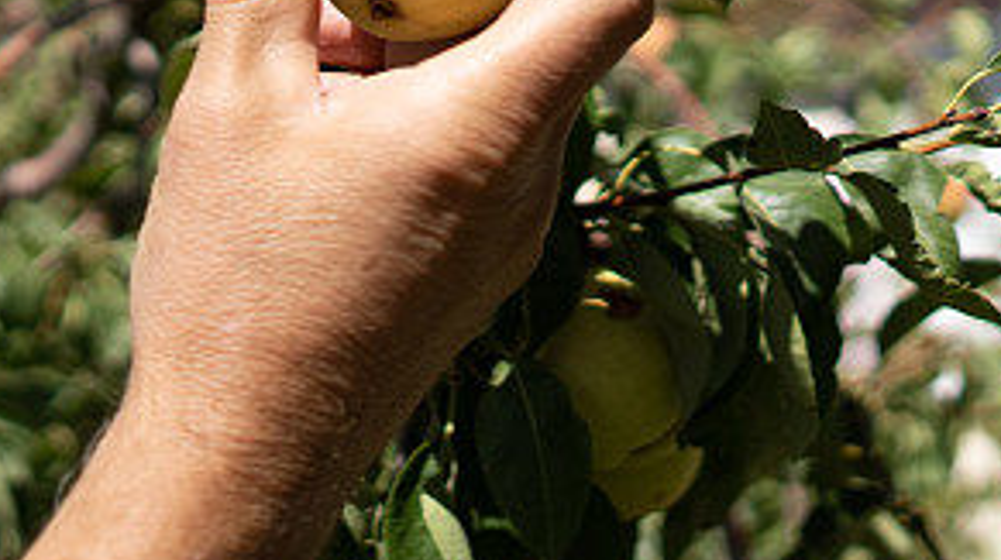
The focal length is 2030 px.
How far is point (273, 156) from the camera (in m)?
0.456
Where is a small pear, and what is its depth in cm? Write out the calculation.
Position in the image: (617, 376)
Endpoints: (596, 286), (634, 451)
Size in pixels = sqrt((634 - 596)^2 + (451 - 286)^2) = 169 px
True size: about 4.6 cm
Depth = focal length * true size / size in pixels = 2030 * 4.6 / 169 = 55.3 cm
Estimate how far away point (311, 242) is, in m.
0.447
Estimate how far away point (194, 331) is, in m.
0.449
